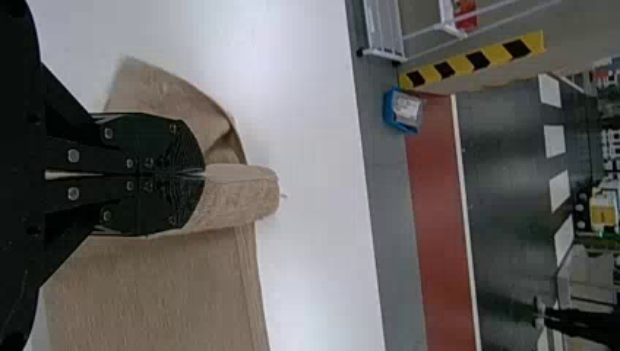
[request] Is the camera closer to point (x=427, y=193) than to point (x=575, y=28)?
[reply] Nope
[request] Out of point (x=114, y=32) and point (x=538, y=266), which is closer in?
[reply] Point (x=114, y=32)
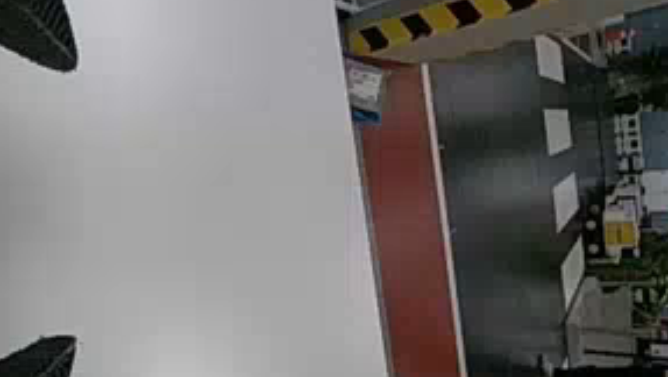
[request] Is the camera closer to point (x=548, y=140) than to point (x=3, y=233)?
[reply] Nope
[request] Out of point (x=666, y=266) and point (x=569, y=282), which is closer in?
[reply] Point (x=569, y=282)
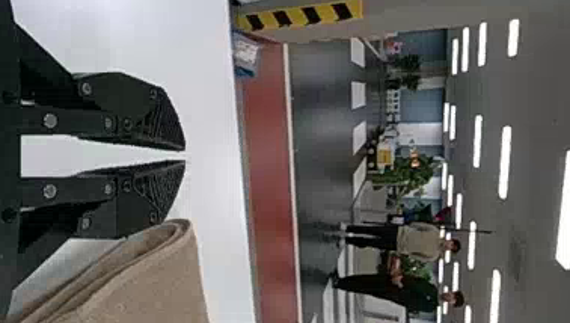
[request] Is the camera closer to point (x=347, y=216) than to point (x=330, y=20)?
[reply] Nope
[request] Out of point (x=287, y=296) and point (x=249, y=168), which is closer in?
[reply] Point (x=249, y=168)
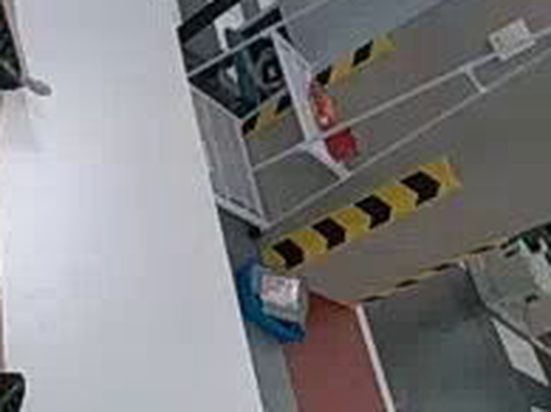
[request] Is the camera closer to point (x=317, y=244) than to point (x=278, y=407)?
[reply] Nope
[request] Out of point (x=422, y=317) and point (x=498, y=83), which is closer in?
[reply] Point (x=498, y=83)
